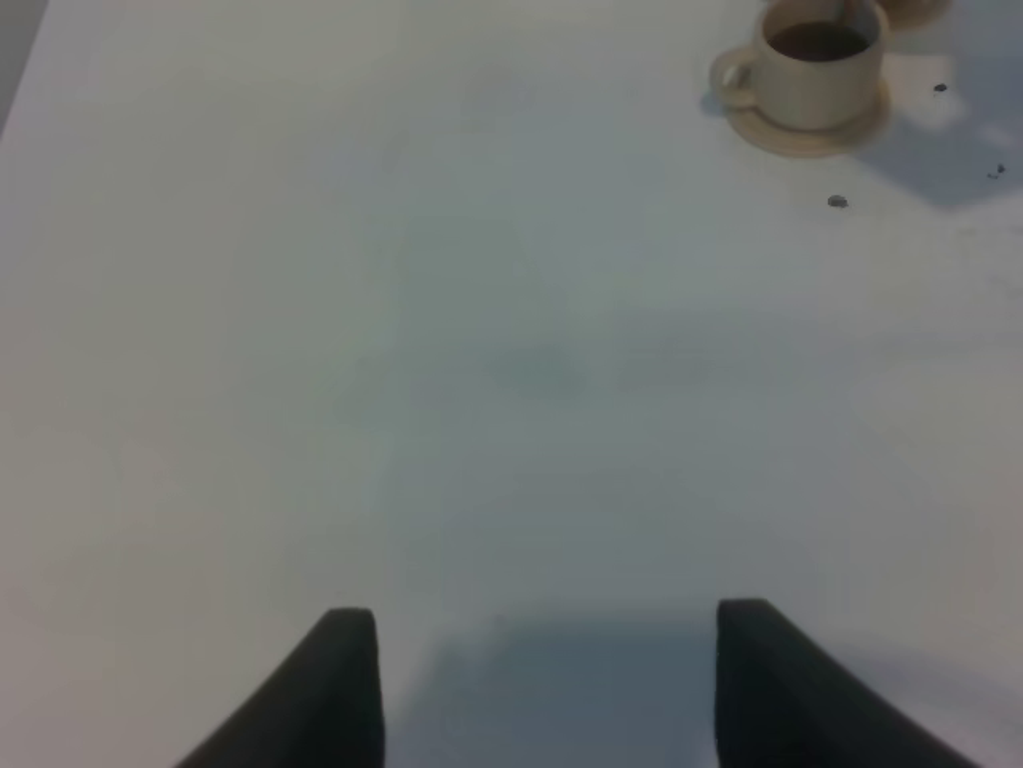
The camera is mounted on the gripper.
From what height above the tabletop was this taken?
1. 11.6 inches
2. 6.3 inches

1.

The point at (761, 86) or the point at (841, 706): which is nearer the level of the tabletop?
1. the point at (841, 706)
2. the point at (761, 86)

2.

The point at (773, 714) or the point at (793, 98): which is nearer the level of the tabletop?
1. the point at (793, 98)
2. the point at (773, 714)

1.

